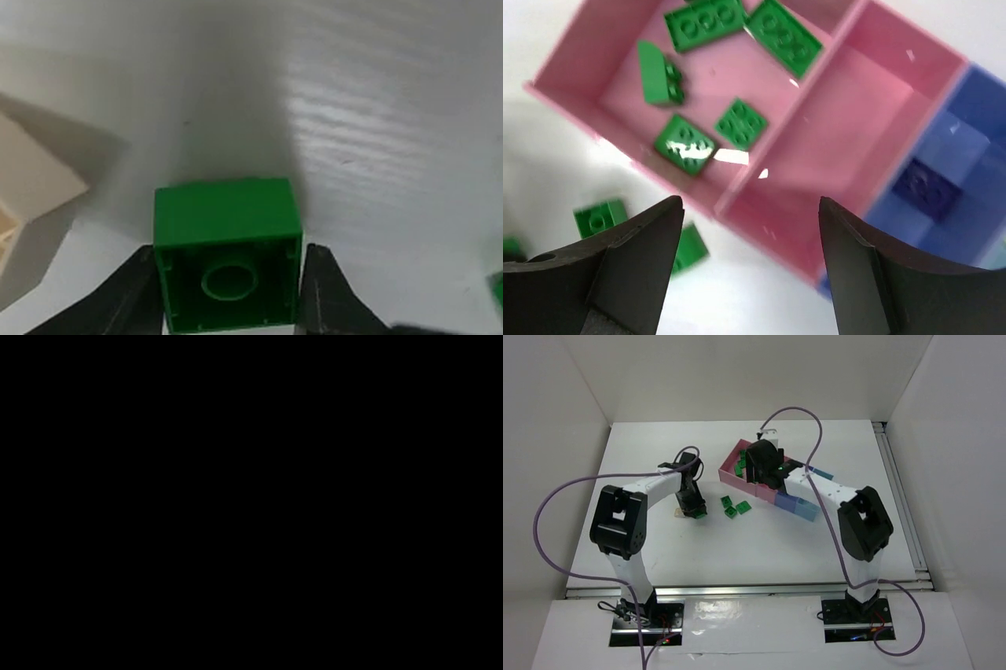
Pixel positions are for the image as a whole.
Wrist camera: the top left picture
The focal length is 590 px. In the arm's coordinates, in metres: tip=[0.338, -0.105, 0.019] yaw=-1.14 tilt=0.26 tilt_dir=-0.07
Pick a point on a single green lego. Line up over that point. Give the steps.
Single green lego: at (229, 254)
Spot straight below the gripper: (204, 265)
Gap right in the image: about 0.005 m
Gap up in the image: about 0.013 m
Image right, in the arm's axes = (cos(yaw), sin(yaw)) = (cos(-1.14), sin(-1.14)) = (0.418, -0.909)
Image up, in the arm's axes = (-sin(yaw), cos(yaw)) = (0.909, 0.418)
Move = gap right * image right + gap up * image up = 0.005 * (0.418, -0.909) + 0.013 * (0.909, 0.418) = (0.014, 0.001) m
Target = tip + move = (0.338, -0.105) + (0.014, 0.001) = (0.352, -0.104) m
Length of the move = sqrt(0.014^2 + 0.001^2) = 0.014 m
Lined up before the move (within 0.02 m)? 0.014 < 0.02, so yes
